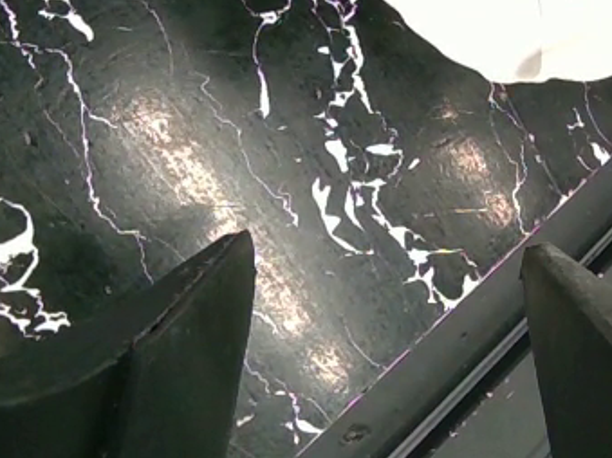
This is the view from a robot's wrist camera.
the cloth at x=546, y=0 L-R distance from jaws - Right: 7.1 cm.
estimated depth of the cloth - 34.1 cm.
